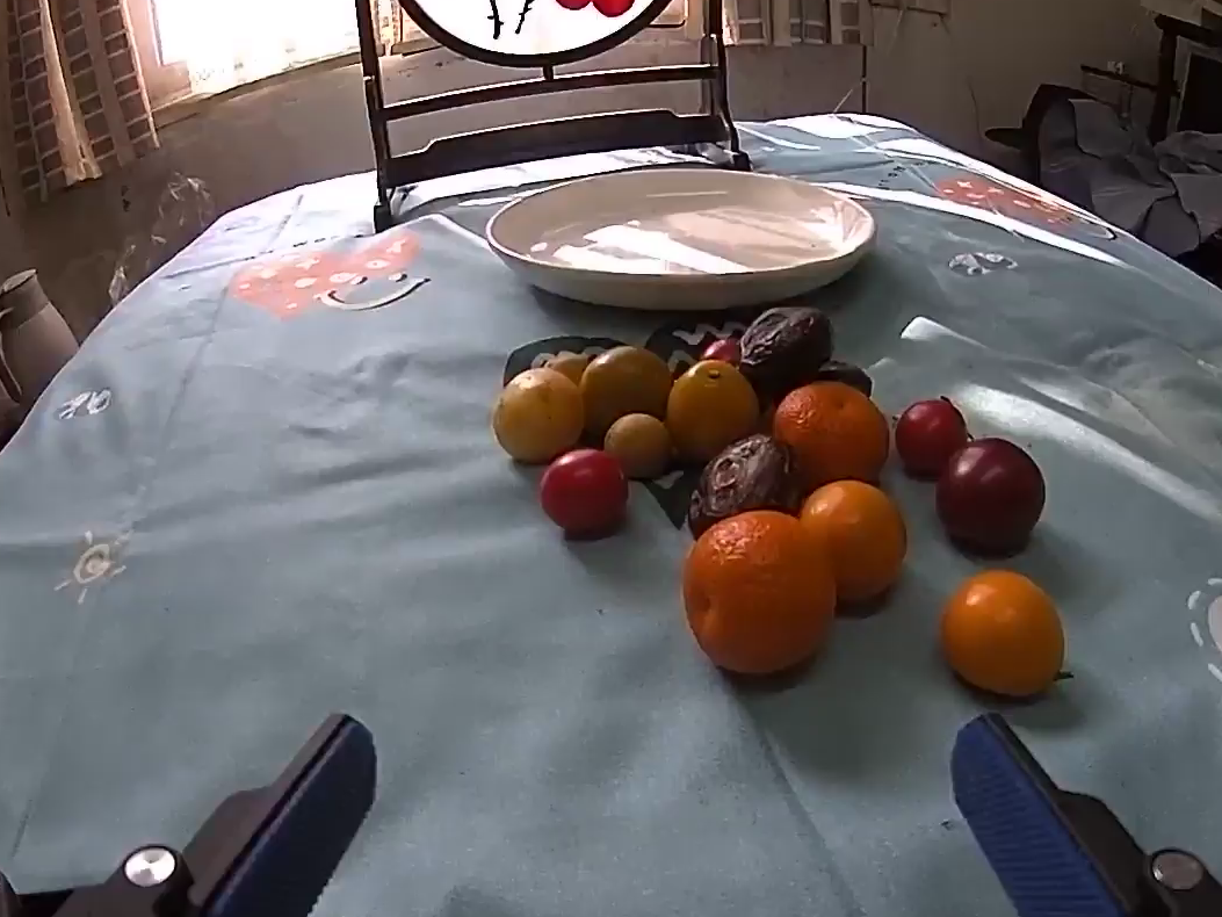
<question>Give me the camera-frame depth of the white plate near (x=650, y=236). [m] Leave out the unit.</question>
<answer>0.480</answer>
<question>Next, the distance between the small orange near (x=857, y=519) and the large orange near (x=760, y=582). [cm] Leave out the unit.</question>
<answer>4.4</answer>
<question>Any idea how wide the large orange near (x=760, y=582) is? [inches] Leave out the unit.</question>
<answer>1.6</answer>
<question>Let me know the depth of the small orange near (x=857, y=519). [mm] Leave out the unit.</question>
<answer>208</answer>
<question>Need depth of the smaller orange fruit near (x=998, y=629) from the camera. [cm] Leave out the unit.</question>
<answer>17.9</answer>
